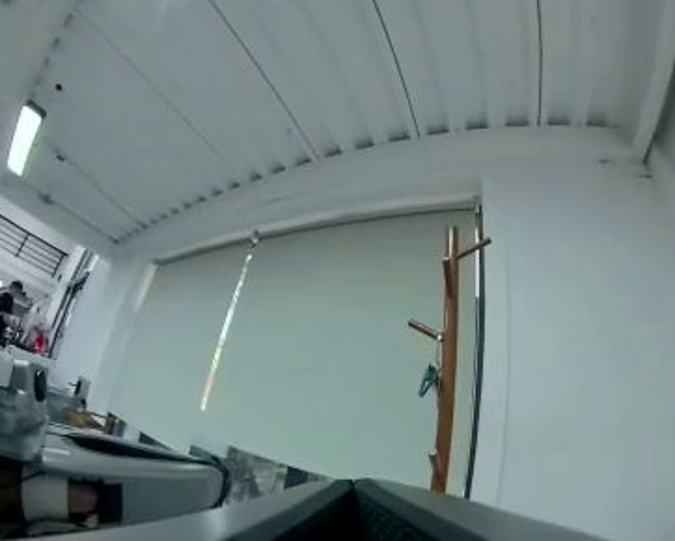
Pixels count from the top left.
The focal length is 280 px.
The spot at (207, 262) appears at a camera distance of 2.722 m.
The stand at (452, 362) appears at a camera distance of 0.543 m.
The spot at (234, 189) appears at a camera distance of 2.602 m.
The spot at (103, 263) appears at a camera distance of 3.714 m.
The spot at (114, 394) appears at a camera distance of 2.451 m.
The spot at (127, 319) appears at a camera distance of 2.984 m.
